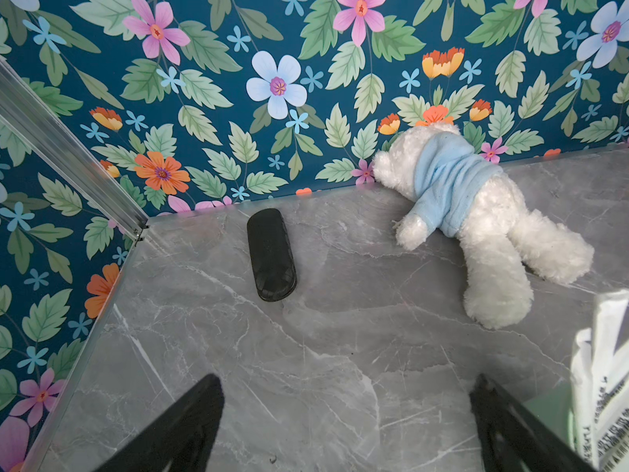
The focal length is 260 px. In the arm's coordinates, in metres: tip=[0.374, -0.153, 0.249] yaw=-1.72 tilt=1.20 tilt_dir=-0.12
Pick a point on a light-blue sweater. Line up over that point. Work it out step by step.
Light-blue sweater: pixel (451, 174)
Spot straight below the gripper: (370, 453)
Error right in the image ≈ 0.125 m
Error up in the image ≈ 0.265 m
Image right, in the arm's axes = (cos(yaw), sin(yaw)) = (cos(-1.72), sin(-1.72)) = (-0.149, -0.989)
Image up, in the arm's axes = (-sin(yaw), cos(yaw)) = (0.989, -0.149)
Move = error right · image right + error up · image up = 0.125 · (-0.149, -0.989) + 0.265 · (0.989, -0.149) = (0.243, -0.163) m
Goal = tip + move = (0.374, -0.153) + (0.243, -0.163) = (0.617, -0.316) m
Distance to move = √(0.243² + (-0.163)²) = 0.293 m
Lined up before moving (within 0.02 m)? 0.293 ≥ 0.02, so no
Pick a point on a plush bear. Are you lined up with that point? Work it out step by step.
Plush bear: pixel (464, 194)
Spot straight below the gripper: (370, 453)
Error right in the image ≈ 0.136 m
Error up in the image ≈ 0.237 m
Image right, in the arm's axes = (cos(yaw), sin(yaw)) = (cos(-1.72), sin(-1.72)) = (-0.149, -0.989)
Image up, in the arm's axes = (-sin(yaw), cos(yaw)) = (0.989, -0.149)
Move = error right · image right + error up · image up = 0.136 · (-0.149, -0.989) + 0.237 · (0.989, -0.149) = (0.214, -0.170) m
Goal = tip + move = (0.374, -0.153) + (0.214, -0.170) = (0.588, -0.323) m
Distance to move = √(0.214² + (-0.170)²) = 0.273 m
Lined up (within 0.02 m)? 0.273 ≥ 0.02, so no
